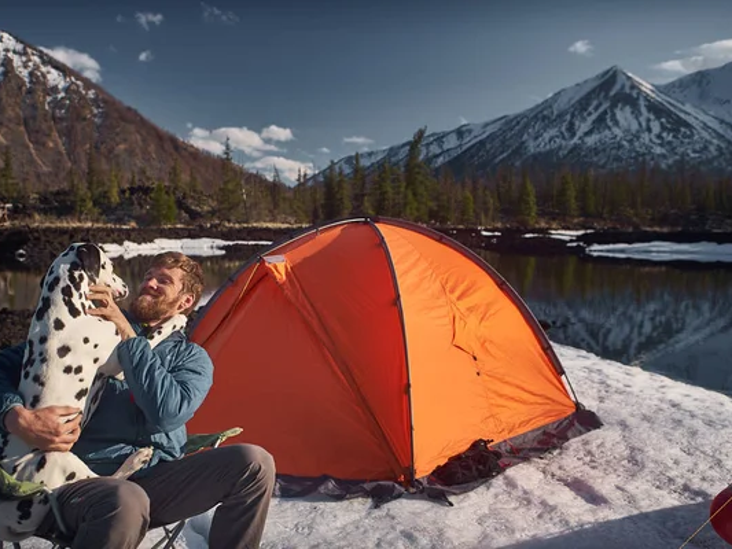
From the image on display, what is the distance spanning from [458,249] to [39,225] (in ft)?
164

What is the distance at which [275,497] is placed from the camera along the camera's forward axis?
4.20m

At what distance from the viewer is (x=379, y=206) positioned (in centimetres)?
6663

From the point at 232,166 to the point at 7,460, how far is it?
75223 millimetres

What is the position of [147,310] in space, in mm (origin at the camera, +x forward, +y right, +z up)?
(2612, -1089, -181)

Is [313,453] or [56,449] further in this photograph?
[313,453]

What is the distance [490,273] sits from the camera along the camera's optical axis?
5.77m

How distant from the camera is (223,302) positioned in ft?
17.0

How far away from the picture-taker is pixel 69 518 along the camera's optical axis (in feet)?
6.77

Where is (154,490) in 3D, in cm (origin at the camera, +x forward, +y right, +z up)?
(238, -96, -98)

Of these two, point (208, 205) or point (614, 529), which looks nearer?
point (614, 529)

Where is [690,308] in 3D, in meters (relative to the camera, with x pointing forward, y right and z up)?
(16.25, 9.79, -1.02)

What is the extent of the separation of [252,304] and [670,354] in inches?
348

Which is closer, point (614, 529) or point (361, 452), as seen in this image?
point (614, 529)

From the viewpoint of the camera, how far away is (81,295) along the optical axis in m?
2.22

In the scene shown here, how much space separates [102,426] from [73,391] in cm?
28

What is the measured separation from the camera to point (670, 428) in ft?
18.6

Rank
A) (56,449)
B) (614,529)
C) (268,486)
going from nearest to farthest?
(56,449) → (268,486) → (614,529)

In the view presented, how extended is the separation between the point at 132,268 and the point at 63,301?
24117mm

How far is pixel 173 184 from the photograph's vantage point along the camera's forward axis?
2964 inches

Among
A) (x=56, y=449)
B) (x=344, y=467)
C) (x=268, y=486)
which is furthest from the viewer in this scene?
(x=344, y=467)

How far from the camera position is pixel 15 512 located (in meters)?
2.03

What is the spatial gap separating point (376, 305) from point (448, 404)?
3.57 ft
